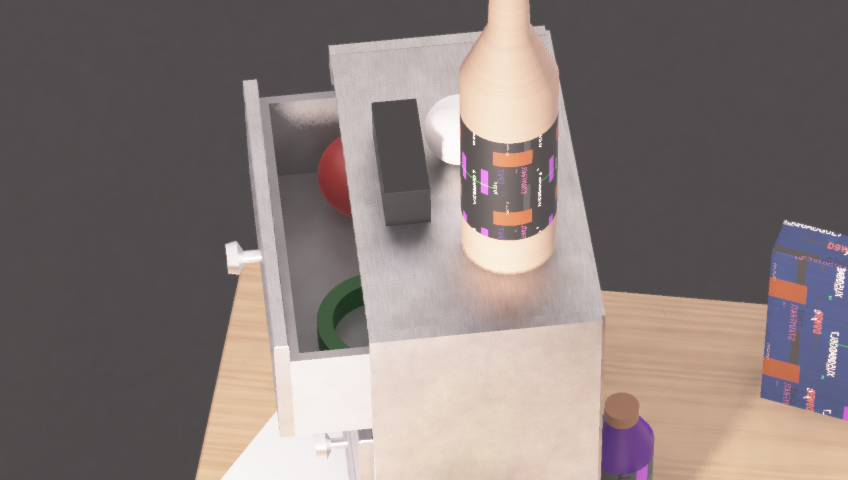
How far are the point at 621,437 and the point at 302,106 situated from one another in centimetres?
39.3

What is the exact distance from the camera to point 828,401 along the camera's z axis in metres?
3.305

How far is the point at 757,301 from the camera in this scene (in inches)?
170.48

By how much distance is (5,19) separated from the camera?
466.8 centimetres

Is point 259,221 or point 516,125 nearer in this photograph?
point 516,125

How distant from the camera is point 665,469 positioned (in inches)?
129.21

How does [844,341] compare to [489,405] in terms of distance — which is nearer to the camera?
[489,405]

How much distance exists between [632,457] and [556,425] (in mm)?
204

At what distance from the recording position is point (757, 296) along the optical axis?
433.5 cm

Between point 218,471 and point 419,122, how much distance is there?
46.9 cm

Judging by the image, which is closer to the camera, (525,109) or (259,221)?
(525,109)

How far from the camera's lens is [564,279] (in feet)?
9.556

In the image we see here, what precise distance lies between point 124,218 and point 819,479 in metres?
1.384

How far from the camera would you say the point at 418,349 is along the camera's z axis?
2883mm

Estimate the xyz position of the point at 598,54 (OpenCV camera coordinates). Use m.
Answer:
(0.218, -0.231, 4.608)

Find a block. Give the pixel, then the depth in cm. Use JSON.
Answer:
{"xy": [401, 162], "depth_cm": 294.8}

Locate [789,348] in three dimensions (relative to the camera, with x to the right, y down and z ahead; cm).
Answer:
(32.4, 9.6, 327.2)

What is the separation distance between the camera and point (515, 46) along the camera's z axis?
2.758m
